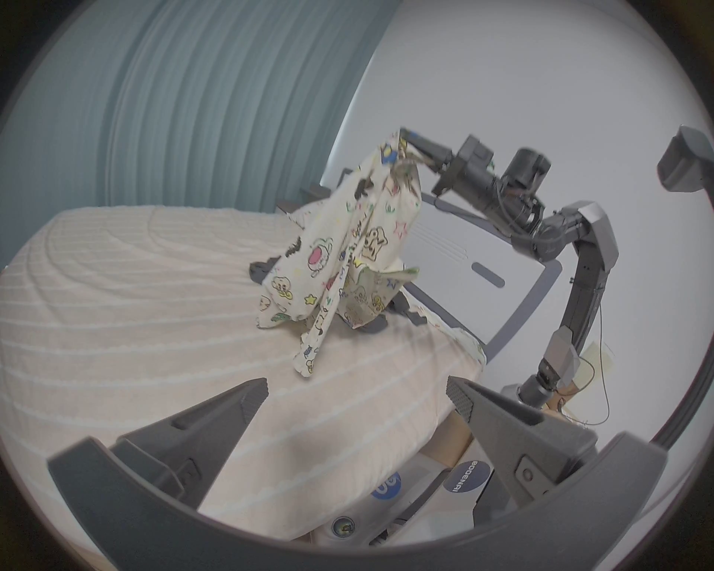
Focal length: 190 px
Determine whether the spot at pixel <394, 268> is located at a distance greater than 0.5 m from the camera. no
Give me the difference in range between the spot at pixel <323, 154> and the spot at pixel <402, 144>, the first being farther. (in m) No need to be exact. Number only. 1.27
Does the spot at pixel <302, 435> appear deeper in the image than the spot at pixel <457, 231>? no
Depth of the spot at pixel <320, 432> from the viewer, in m? No need to be exact. Number only. 0.29
What is the distance between the camera and the spot at pixel <366, 355>, in m? No need to be exact. Number only. 0.49
